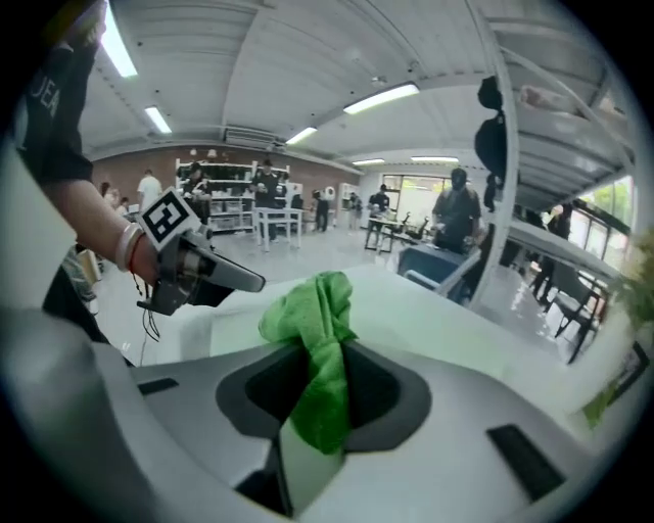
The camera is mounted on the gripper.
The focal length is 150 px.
distance from camera to the spot at pixel (339,162)? In feet, please. Number only.
16.0
How far away from the viewer does the spot at pixel (247,145) sit? In feet, please. Number only.
10.9
Check if the spot at pixel (202,160) is closer to camera than the spot at pixel (433,350).
No
Need depth of the spot at pixel (271,273) from the camera. In feet, please. Number only.
6.8
Depth difference? the spot at pixel (438,279) vs. the spot at pixel (427,307). In feet, please. Number only.
2.9
The spot at pixel (427,307) from the spot at pixel (247,145), distance? In feet, please. Number only.
16.8
